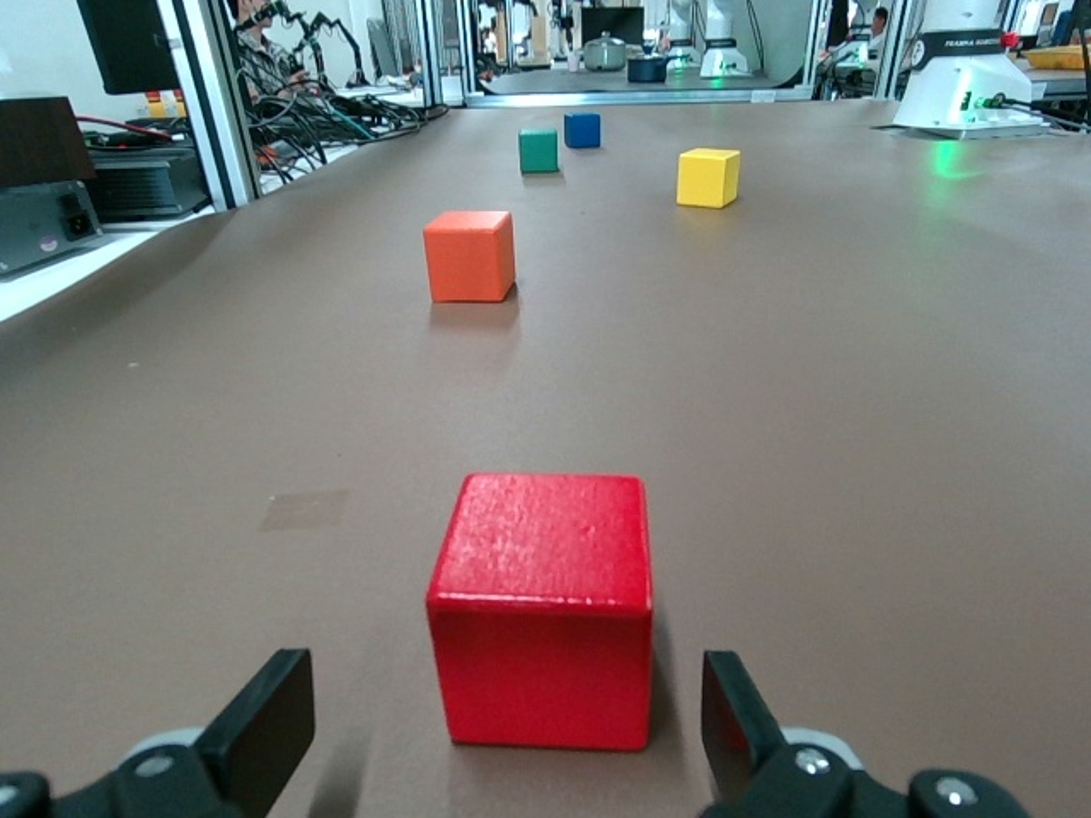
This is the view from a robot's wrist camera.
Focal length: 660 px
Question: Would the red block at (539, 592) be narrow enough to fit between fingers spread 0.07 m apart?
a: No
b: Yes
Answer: b: Yes

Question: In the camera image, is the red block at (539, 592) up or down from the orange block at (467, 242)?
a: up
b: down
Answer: b: down

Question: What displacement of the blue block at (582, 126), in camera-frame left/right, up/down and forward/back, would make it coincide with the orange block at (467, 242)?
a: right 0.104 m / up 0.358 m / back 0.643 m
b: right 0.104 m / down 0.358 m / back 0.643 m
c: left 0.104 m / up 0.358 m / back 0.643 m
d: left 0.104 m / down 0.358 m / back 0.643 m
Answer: d: left 0.104 m / down 0.358 m / back 0.643 m

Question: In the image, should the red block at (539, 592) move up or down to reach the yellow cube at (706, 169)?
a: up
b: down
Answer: a: up

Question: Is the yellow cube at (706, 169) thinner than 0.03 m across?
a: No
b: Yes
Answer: a: No

